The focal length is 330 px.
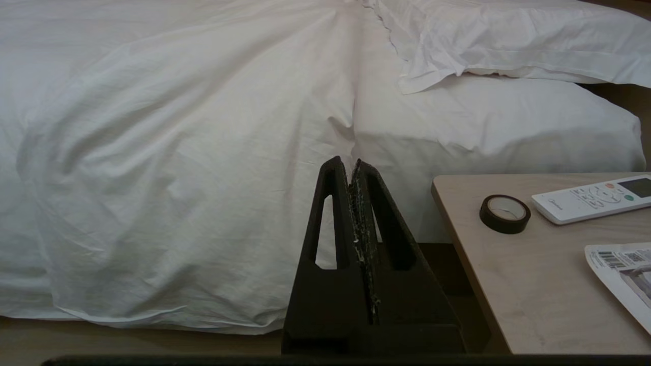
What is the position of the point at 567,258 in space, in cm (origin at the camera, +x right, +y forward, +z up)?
(26.9, 36.2, -8.1)

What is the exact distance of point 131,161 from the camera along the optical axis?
0.43m

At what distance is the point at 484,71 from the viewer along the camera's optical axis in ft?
1.91

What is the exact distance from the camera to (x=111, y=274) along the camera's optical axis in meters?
0.48

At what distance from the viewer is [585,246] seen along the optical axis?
347mm

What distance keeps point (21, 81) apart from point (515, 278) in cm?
77.3

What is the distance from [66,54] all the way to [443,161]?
0.71 m

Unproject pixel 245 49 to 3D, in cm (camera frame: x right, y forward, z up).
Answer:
(-12.0, 48.9, 20.2)

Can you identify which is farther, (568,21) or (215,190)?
(568,21)

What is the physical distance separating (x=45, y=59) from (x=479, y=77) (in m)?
0.78

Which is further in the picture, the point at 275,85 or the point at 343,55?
the point at 343,55

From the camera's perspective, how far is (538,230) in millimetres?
398

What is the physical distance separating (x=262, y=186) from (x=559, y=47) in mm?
562

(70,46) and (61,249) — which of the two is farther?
(70,46)

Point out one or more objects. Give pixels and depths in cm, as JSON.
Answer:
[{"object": "printed sheet", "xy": [625, 275], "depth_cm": 32.4}, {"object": "white remote", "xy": [590, 198], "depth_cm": 42.2}]

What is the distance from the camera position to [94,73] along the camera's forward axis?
431mm

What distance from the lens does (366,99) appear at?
1.769ft

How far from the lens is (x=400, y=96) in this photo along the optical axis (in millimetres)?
547
